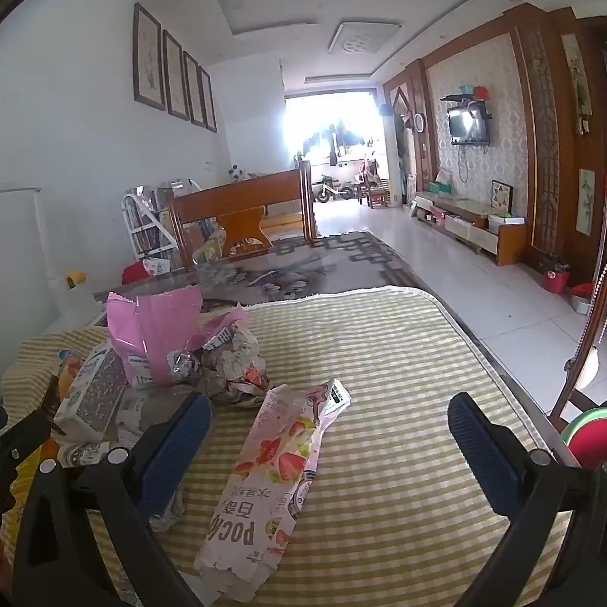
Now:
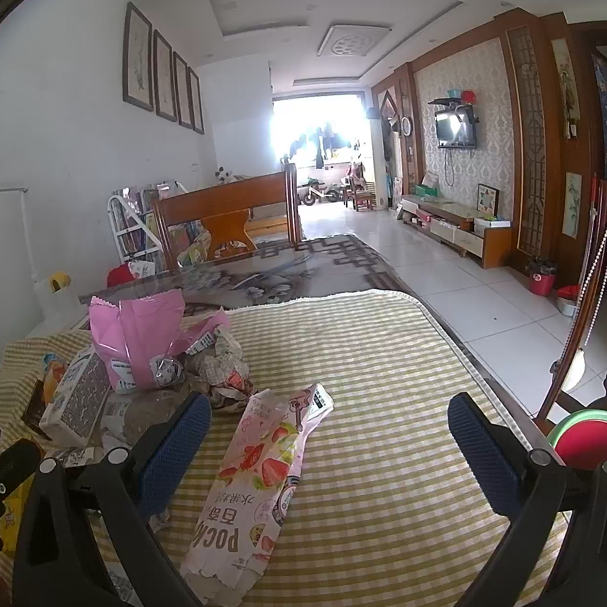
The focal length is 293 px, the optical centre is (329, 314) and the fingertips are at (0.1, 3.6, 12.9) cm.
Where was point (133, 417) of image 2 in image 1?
[149, 412]
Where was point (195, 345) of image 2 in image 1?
[212, 341]
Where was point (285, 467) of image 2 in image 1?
[303, 461]
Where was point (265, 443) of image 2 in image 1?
[282, 437]
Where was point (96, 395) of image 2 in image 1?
[112, 390]
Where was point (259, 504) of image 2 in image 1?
[276, 498]
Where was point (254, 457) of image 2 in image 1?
[270, 451]
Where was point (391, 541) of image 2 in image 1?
[406, 536]
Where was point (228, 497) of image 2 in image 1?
[245, 491]
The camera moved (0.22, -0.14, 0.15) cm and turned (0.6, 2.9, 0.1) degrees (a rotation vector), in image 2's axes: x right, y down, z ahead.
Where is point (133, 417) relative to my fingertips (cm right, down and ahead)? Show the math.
In image 1: (149, 412)
Lens distortion: too large to triangulate
Depth by eye ≈ 17.5 cm
Right of the camera ≈ -14.9 cm
Down from the camera ≈ 7.8 cm
Offset = (right, down, depth) - fingertips = (-14.9, 7.8, 17.5) - (0.1, 3.6, 12.9) = (-15.0, 4.2, 4.6) cm
Would the fingertips close on that exact spot? no
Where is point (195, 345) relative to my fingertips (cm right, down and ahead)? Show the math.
In image 1: (212, 341)
Lens distortion: small
With the camera's turn undone = (212, 341) rotated by (-0.6, -2.9, -0.1) degrees = (194, 345)
Shift in x = 194 - 195 = -1 px, too small to triangulate
Depth by eye ≈ 24.0 cm
Right of the camera ≈ -12.0 cm
Down from the camera ≈ 2.8 cm
Offset = (right, down, depth) - fingertips = (-12.0, 2.8, 24.0) - (0.1, 3.6, 12.9) = (-12.1, -0.8, 11.1) cm
Would the fingertips close on that exact spot? no
